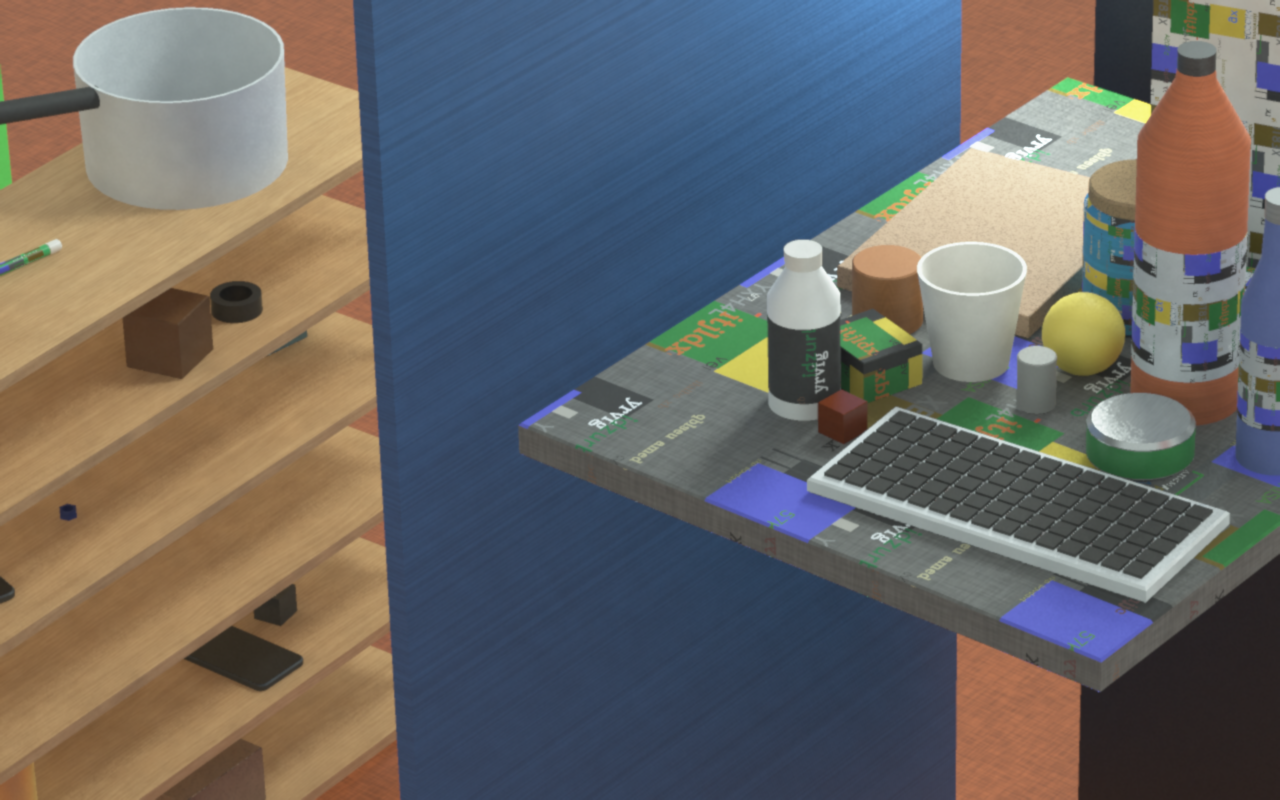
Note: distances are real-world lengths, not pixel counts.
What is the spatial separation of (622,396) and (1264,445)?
0.520 m

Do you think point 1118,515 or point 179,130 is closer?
point 1118,515

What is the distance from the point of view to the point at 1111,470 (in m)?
4.031

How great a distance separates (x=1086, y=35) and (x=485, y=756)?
95.43 inches

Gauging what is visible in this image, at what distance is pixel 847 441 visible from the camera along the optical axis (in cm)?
409.2

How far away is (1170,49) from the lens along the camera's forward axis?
13.929 ft

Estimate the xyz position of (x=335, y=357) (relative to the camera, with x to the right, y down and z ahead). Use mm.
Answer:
(-304, -42, 5171)

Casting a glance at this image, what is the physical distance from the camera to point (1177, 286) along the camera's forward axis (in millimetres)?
4040

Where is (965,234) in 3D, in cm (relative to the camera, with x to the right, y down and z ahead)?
(27.3, -13.9, 433.9)

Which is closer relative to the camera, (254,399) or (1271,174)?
(1271,174)

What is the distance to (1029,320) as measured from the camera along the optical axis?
4.219 metres

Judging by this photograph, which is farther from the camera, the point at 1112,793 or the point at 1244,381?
the point at 1112,793

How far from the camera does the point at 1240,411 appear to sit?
4.029m

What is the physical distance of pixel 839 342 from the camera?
411.2 centimetres

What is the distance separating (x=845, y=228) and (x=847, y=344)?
0.267 meters

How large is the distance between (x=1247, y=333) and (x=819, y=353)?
0.344 meters

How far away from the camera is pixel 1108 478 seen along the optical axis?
4005 mm
